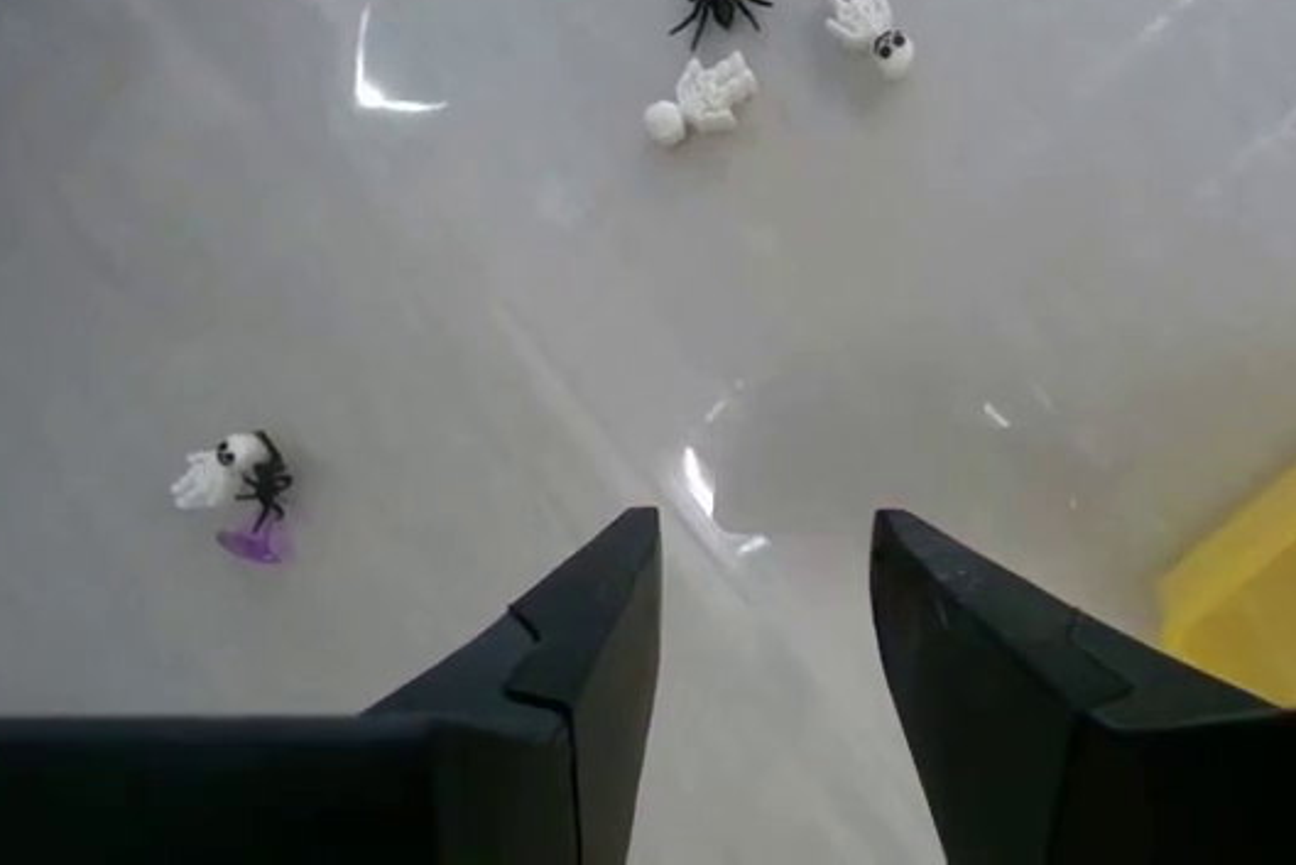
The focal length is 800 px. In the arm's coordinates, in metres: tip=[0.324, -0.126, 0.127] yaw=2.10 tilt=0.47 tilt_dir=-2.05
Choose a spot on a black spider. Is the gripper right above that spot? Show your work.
Black spider: at (268, 481)
Where the gripper would land: (861, 500)
Offset right in the image ≈ -0.194 m
Offset up in the image ≈ 0.003 m
Image right, in the arm's axes = (cos(yaw), sin(yaw)) = (cos(2.10), sin(2.10)) = (-0.505, 0.863)
Image up, in the arm's axes = (-sin(yaw), cos(yaw)) = (-0.863, -0.505)
Move = offset right · image right + offset up · image up = -0.194 · (-0.505, 0.863) + 0.003 · (-0.863, -0.505) = (0.095, -0.169) m
Target = tip + move = (0.324, -0.126) + (0.095, -0.169) = (0.419, -0.295) m
Length of the move = √(0.095² + (-0.169)²) = 0.194 m
Lined up (within 0.02 m)? 0.194 ≥ 0.02, so no
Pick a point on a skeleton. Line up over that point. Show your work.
Skeleton: at (716, 89)
Where the gripper would land: (861, 500)
Offset right in the image ≈ -0.038 m
Offset up in the image ≈ 0.119 m
Image right, in the arm's axes = (cos(yaw), sin(yaw)) = (cos(2.10), sin(2.10)) = (-0.505, 0.863)
Image up, in the arm's axes = (-sin(yaw), cos(yaw)) = (-0.863, -0.505)
Move = offset right · image right + offset up · image up = -0.038 · (-0.505, 0.863) + 0.119 · (-0.863, -0.505) = (-0.084, -0.093) m
Target = tip + move = (0.324, -0.126) + (-0.084, -0.093) = (0.240, -0.219) m
Length of the move = √((-0.084)² + (-0.093)²) = 0.125 m
Lined up before the move (within 0.02 m)? 0.125 ≥ 0.02, so no
